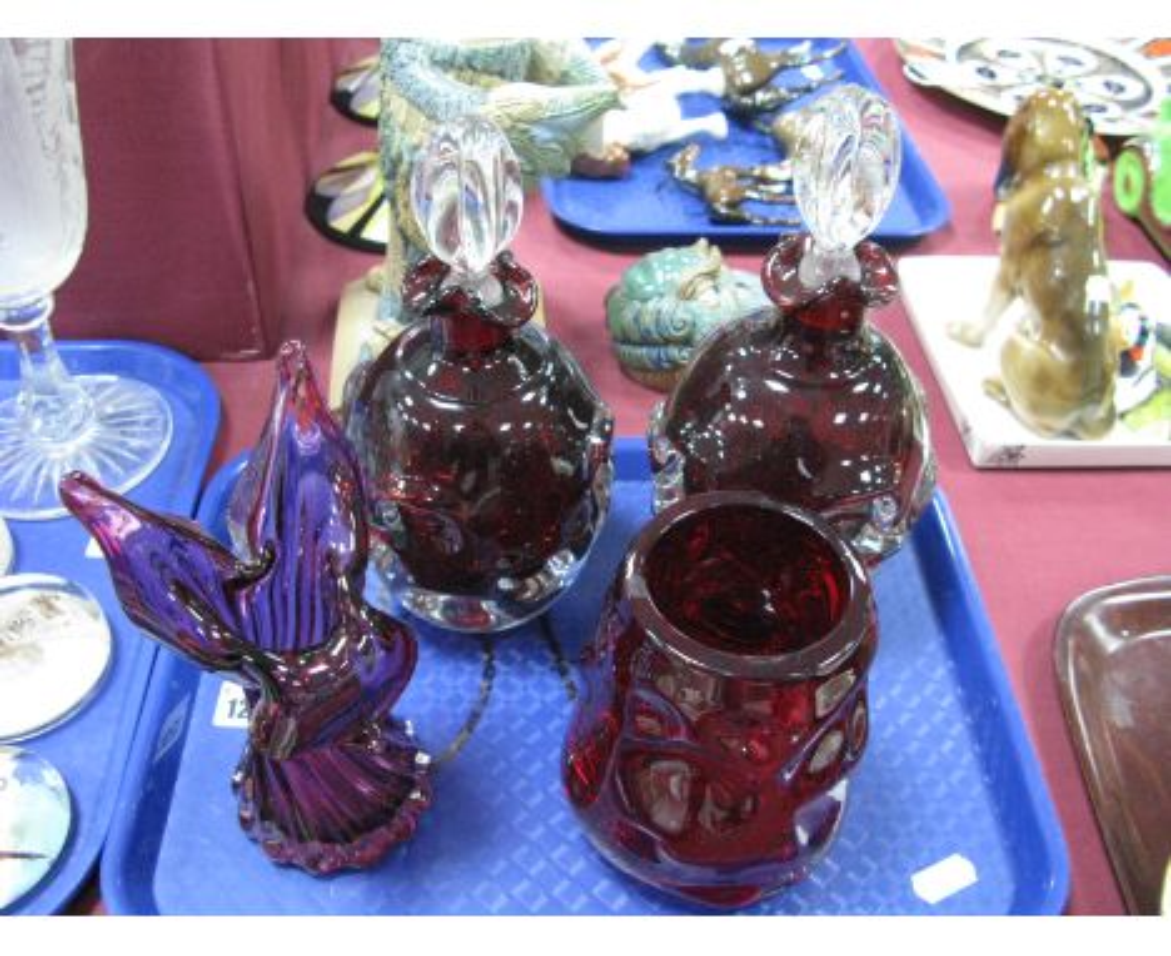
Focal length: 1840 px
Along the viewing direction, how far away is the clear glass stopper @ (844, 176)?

74.2 centimetres.

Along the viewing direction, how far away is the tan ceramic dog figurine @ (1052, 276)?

98.4 centimetres.

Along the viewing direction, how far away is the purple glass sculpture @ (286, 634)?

69.0 centimetres.

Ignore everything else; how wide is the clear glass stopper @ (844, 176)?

4.2 centimetres.

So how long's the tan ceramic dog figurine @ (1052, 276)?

18.5 centimetres.

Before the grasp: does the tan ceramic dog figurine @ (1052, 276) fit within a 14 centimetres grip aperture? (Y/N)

Y.

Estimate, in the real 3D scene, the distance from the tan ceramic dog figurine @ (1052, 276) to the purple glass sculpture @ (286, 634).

49.4 centimetres.

